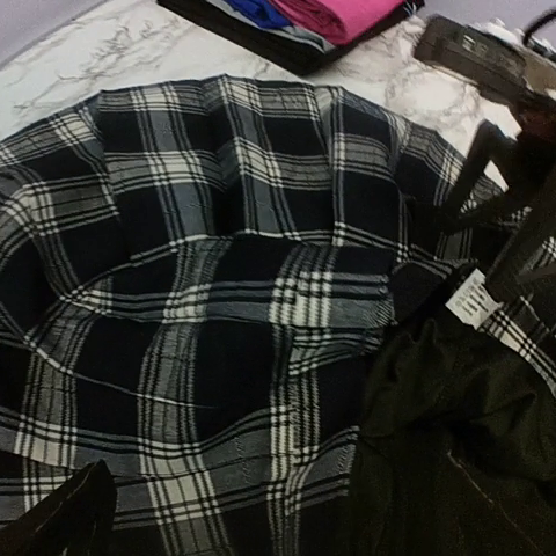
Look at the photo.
Where does the white label lie, in meters, relative to the point between the gripper's closed fingertips? Use camera axes x right, y down, z forward. 0.135, -0.041, 0.151
